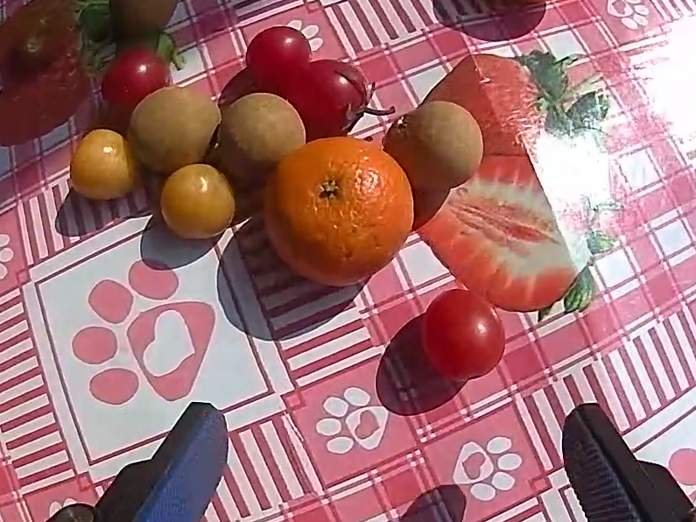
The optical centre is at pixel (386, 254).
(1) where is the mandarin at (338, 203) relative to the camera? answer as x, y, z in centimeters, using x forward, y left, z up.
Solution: (12.8, 1.3, 1.5)
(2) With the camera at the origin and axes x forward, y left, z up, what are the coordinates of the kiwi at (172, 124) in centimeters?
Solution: (14.1, 6.3, 4.0)
